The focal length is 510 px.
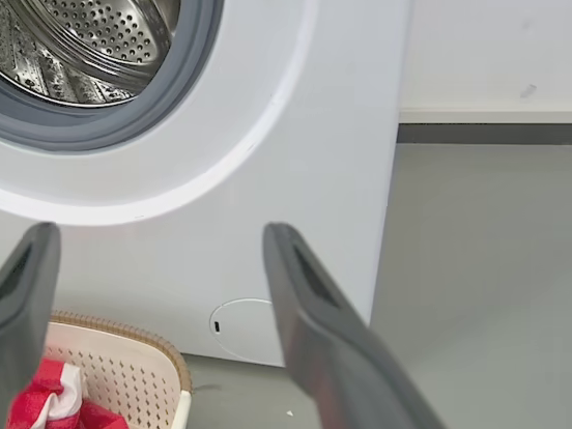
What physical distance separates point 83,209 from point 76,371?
17.3 cm

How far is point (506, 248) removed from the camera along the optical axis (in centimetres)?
86.0

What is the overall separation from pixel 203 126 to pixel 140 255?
16.8cm

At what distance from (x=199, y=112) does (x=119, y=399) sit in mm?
345

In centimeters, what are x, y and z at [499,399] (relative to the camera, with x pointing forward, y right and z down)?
(65.3, 23.3, 20.8)

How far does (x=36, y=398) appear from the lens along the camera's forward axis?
1.644 ft

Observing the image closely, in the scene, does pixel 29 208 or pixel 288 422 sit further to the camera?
pixel 288 422

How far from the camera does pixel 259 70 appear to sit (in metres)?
0.42

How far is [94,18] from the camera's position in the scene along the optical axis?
2.434 feet

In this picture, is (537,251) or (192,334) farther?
(537,251)

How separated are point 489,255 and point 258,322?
1.374 ft

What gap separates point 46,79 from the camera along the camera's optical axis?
61.6 cm

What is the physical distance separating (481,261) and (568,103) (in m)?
0.40

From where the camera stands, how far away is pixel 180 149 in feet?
1.56

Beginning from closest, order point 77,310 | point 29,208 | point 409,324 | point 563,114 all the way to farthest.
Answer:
point 29,208 → point 77,310 → point 409,324 → point 563,114

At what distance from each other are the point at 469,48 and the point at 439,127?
0.511ft

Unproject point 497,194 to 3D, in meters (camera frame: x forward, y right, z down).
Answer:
(0.970, 0.341, -0.034)

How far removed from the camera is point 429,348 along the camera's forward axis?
0.71 m

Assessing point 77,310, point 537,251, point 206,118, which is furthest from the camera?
point 537,251

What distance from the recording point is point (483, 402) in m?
0.65

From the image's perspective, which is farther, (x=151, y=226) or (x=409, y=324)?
(x=409, y=324)

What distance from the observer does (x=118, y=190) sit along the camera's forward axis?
50.7 cm

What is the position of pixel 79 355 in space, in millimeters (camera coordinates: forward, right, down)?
(540, -227, 159)
